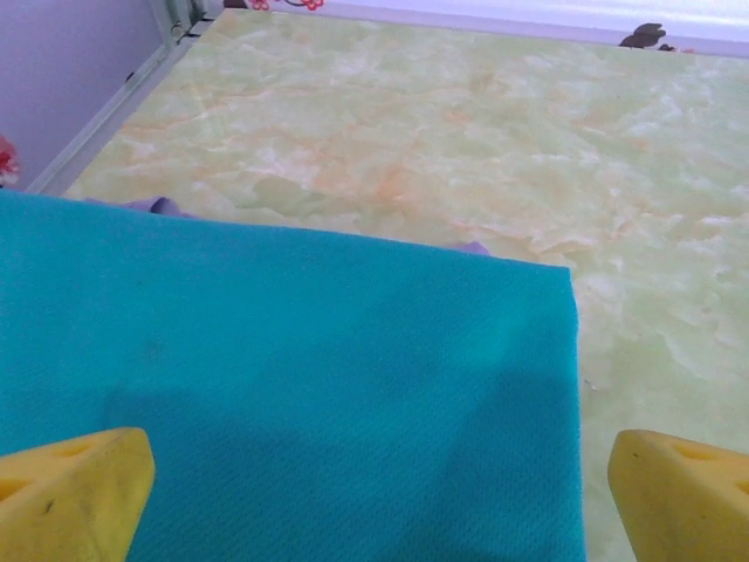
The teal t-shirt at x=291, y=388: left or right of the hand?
left
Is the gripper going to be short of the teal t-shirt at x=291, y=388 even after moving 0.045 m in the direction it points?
no
